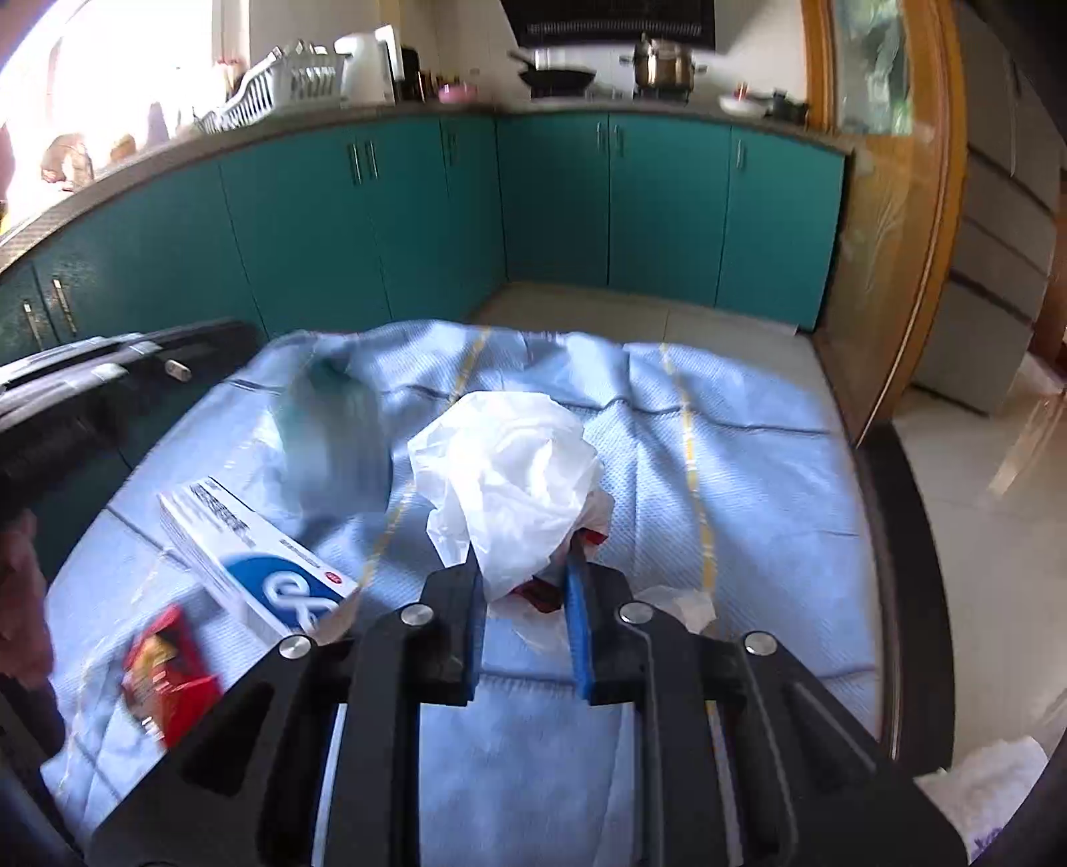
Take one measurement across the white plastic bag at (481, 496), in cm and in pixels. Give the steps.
Real size ≈ 5.6 cm
Endpoints: (427, 528), (583, 439)
Size in the image = √((583 − 427)² + (528 − 439)²) = 180 px
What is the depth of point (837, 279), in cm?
106.0
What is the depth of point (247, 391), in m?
0.299
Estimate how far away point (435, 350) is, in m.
0.299
